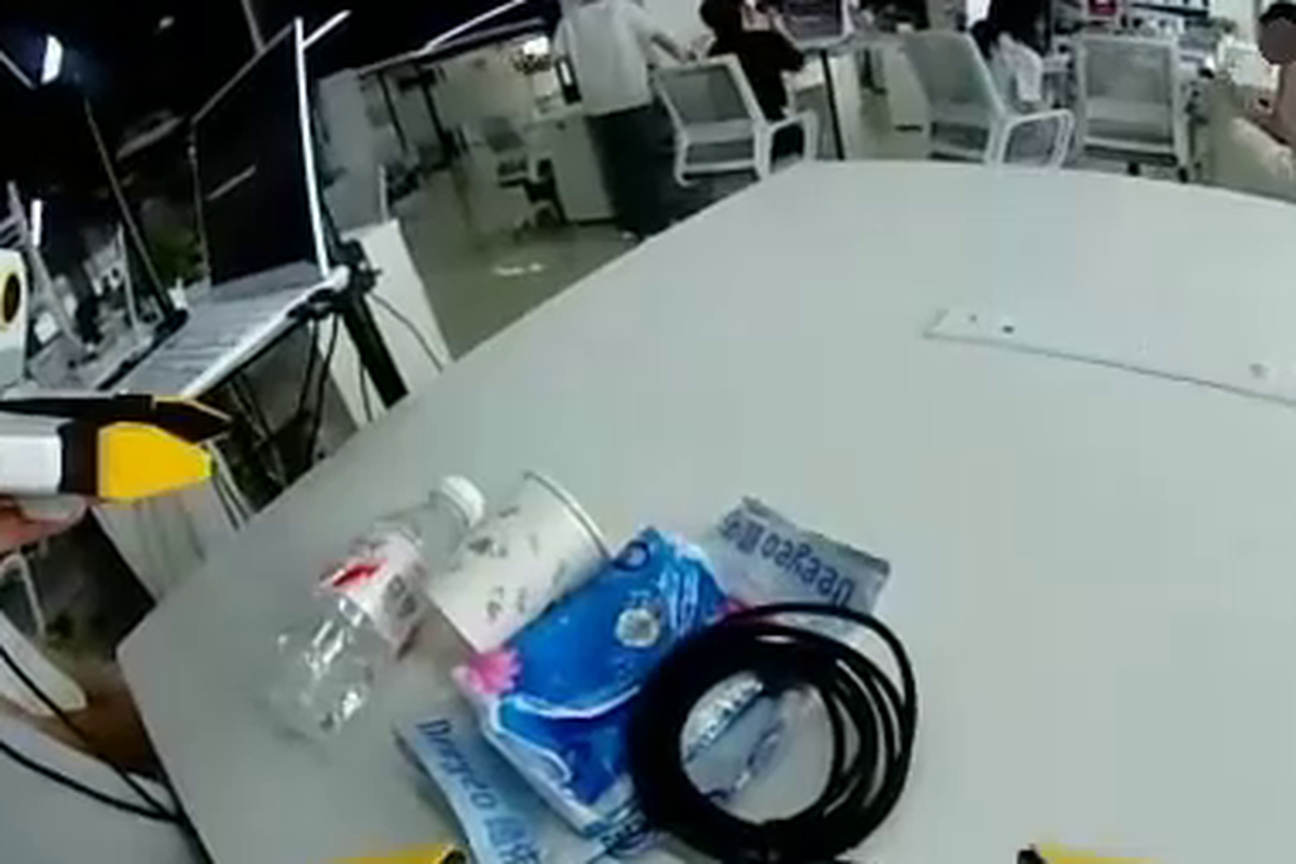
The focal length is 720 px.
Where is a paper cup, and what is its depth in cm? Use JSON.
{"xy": [539, 542], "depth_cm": 32.7}
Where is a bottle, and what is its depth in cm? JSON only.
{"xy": [335, 658], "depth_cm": 32.6}
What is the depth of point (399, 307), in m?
1.945
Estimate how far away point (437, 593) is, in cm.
31.9
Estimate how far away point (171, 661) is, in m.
0.407
